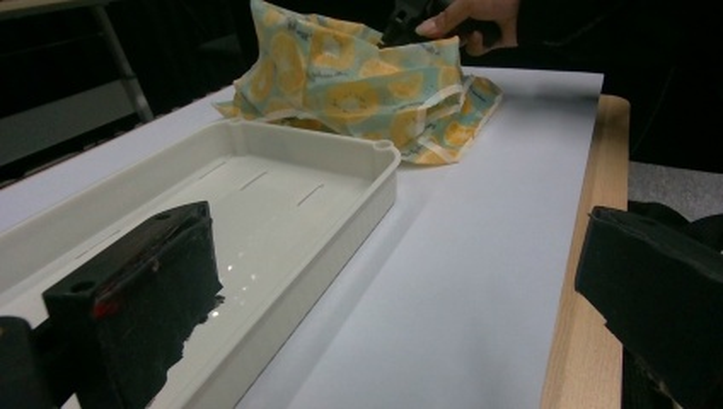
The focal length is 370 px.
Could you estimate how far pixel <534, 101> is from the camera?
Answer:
About 43.0 centimeters.
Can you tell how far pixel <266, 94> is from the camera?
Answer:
About 35.3 centimeters.
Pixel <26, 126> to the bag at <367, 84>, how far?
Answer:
About 183.4 centimeters.
